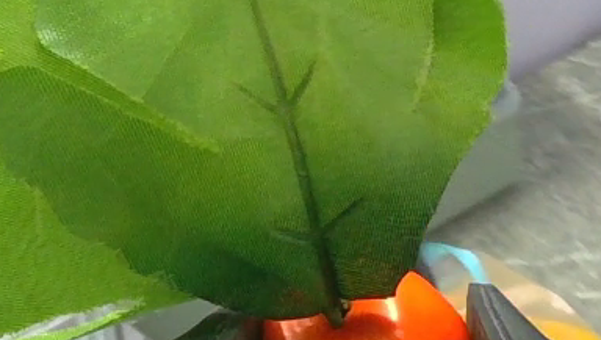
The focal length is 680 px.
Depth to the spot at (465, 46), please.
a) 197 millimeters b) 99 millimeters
b)
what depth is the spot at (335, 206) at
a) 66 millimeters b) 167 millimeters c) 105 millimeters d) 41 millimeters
c)
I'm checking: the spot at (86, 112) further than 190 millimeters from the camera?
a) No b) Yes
a)
